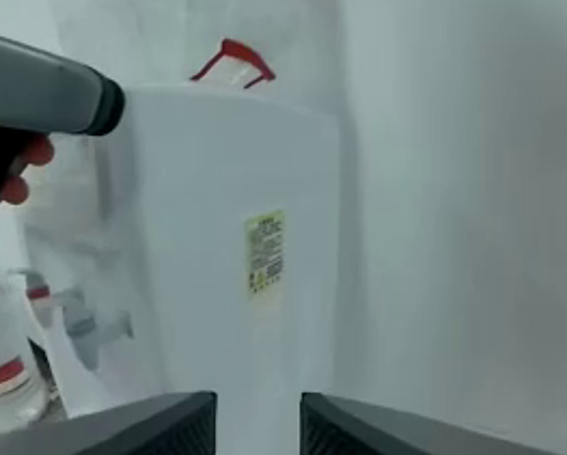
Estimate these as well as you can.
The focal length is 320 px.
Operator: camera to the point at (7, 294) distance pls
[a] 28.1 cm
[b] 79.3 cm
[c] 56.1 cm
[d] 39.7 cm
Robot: b
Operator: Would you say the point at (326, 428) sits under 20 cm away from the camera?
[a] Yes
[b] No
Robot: a
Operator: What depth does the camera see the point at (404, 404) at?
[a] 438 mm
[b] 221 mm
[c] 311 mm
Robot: a
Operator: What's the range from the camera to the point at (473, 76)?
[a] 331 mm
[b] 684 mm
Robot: a
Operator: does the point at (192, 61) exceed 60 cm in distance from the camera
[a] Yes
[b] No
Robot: b
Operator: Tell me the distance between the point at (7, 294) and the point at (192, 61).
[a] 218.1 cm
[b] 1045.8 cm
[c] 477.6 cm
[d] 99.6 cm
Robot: d
